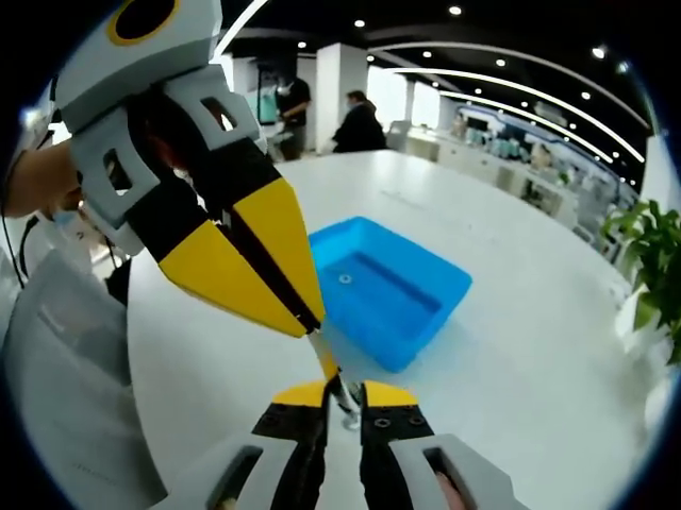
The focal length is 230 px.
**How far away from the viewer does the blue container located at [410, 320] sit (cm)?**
Roughly 23.0 centimeters.

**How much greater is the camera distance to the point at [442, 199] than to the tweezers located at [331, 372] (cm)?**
Just about 44.7 centimeters.

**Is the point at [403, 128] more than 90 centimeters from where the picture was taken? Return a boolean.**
true

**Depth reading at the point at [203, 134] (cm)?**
Around 5.9 centimeters.

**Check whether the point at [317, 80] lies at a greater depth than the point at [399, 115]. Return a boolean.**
false

